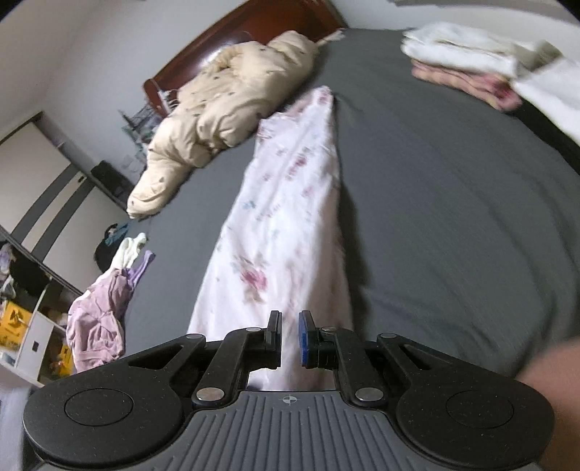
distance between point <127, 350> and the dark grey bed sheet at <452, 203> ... 0.607 metres.
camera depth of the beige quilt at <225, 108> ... 0.739 metres.
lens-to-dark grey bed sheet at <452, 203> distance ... 0.244 metres.
